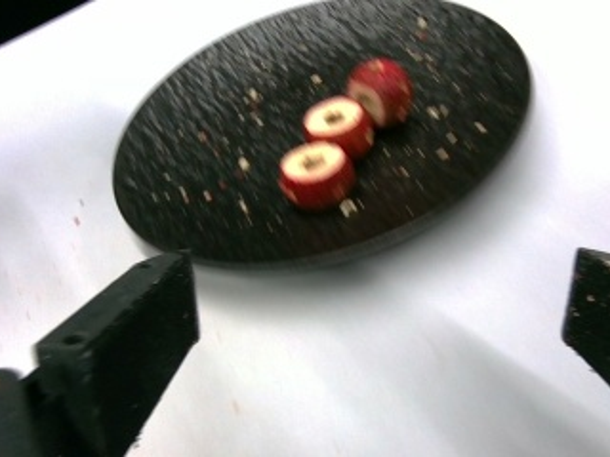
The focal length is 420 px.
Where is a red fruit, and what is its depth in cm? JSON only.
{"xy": [380, 88], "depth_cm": 17.9}
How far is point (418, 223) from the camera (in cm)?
14.8
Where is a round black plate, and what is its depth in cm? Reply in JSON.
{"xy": [212, 132], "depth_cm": 22.8}
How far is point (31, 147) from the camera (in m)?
0.29
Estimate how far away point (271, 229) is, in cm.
17.0
